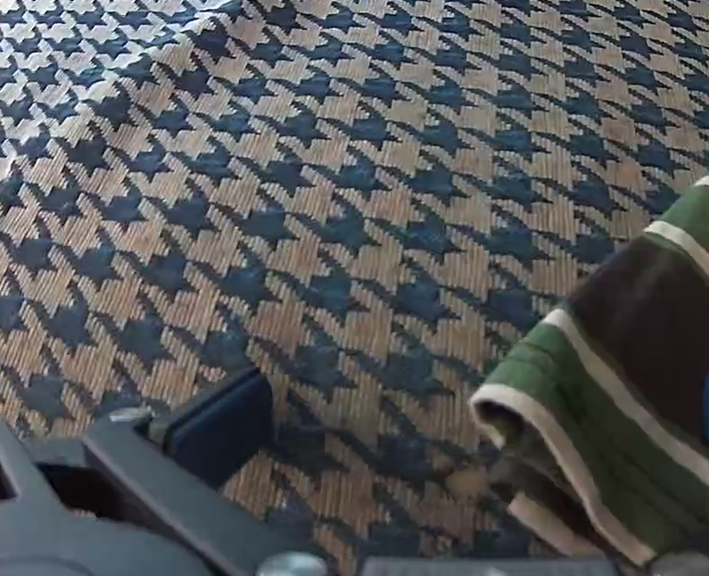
Question: how far is it the point at <542, 179> to the point at <579, 448>
Use metres. Round it.
Answer: 0.10 m.

Question: How far does the point at <579, 448> lie from the point of view of this shot (metres)? Round it.
Answer: 0.13 m.

Question: Can you tell how far the point at <76, 147> is from the camera (metres)? Round it.
Answer: 0.22 m.

Question: Compute the depth of the point at <259, 90> in camera coordinates. Use metres. Round it.
Answer: 0.24 m.

Question: Tell me the distance between the camera and the point at <687, 172>. Use metres. Round it.
Answer: 0.20 m.

Question: Between the point at <404, 20> and the point at <325, 136>, what's closest to the camera?
Answer: The point at <325, 136>.

